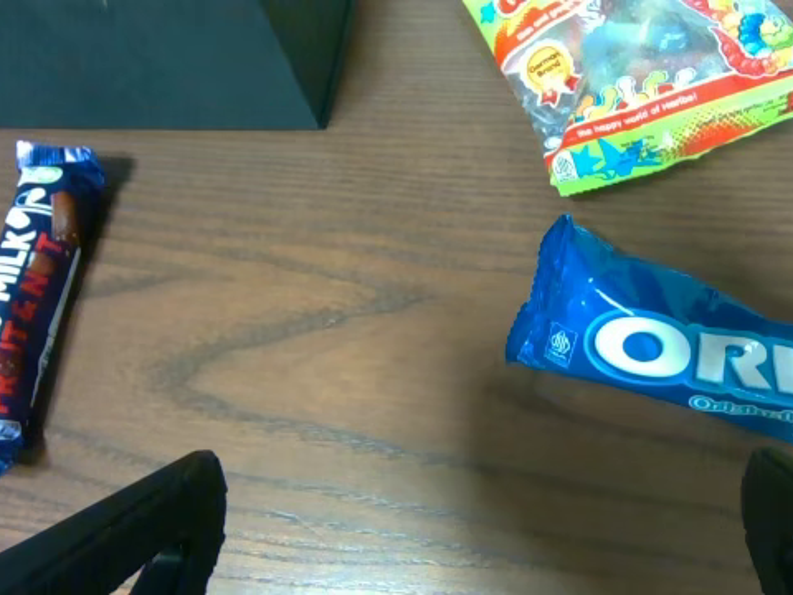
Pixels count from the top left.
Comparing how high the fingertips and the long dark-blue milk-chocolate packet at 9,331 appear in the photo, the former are lower.
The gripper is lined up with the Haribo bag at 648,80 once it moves 7.3 cm to the right and 6.0 cm up.
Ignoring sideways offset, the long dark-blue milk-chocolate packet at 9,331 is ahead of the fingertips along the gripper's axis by 10.7 cm.
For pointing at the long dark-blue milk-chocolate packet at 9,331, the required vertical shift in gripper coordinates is down.
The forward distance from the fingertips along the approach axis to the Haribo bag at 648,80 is 17.7 cm.
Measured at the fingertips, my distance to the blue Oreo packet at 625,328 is 9.5 cm.
